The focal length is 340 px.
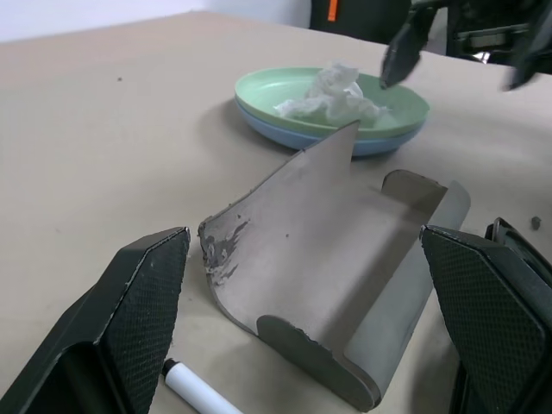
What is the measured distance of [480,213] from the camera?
0.818ft

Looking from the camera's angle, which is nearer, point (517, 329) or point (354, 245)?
point (517, 329)

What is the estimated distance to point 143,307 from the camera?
0.070 metres

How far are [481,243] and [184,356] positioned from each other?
0.132 metres

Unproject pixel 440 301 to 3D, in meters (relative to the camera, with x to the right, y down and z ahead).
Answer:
(0.045, 0.025, 0.092)

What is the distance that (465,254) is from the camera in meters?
0.079

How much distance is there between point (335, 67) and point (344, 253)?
18.5 cm

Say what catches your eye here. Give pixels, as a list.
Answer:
- light blue plate (362, 145)
- pale mint plate (379, 97)

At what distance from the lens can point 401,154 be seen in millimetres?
307

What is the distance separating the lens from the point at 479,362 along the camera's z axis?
0.073 meters

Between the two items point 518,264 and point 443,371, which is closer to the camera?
point 518,264

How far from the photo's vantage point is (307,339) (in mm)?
130

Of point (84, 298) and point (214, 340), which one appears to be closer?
point (84, 298)

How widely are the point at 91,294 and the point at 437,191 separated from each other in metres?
0.218

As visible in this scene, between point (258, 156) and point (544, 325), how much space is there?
25.6 cm

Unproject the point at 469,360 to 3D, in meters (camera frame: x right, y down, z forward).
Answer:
(0.044, 0.035, 0.077)

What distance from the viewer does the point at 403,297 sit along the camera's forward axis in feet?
0.480

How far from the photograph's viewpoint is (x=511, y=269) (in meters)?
0.068
